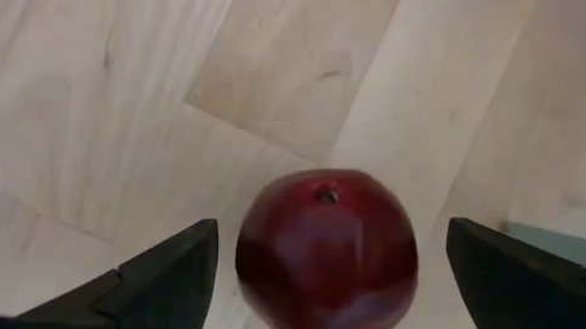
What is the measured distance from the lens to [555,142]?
16.4 centimetres

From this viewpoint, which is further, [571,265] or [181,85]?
[181,85]

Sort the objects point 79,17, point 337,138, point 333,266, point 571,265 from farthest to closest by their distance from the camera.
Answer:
point 337,138, point 79,17, point 333,266, point 571,265

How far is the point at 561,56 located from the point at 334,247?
0.14m

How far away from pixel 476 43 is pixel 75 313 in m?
0.15

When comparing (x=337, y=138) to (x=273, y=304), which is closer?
(x=273, y=304)

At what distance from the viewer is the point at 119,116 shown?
0.393ft

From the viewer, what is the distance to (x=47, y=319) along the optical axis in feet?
0.18

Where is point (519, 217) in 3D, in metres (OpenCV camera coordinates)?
(0.093, 0.022, 0.161)

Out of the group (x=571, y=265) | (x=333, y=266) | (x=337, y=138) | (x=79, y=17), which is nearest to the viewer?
(x=571, y=265)

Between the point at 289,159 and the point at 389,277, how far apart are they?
0.05 meters

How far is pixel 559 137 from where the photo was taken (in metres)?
0.16

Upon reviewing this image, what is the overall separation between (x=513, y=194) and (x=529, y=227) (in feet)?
0.05

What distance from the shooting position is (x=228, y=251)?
13.1 centimetres

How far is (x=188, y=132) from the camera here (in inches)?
4.93

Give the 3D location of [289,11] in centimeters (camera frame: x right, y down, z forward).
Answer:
(-0.1, -5.1, 13.1)

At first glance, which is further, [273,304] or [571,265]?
[273,304]

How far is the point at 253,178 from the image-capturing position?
0.13 metres

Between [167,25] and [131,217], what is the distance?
0.198 feet

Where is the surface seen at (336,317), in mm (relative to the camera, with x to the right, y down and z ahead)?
(10, 37, 95)

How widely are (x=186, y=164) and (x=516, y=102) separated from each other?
12.9 centimetres

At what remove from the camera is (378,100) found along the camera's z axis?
0.14 m

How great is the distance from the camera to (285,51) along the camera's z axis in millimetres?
132
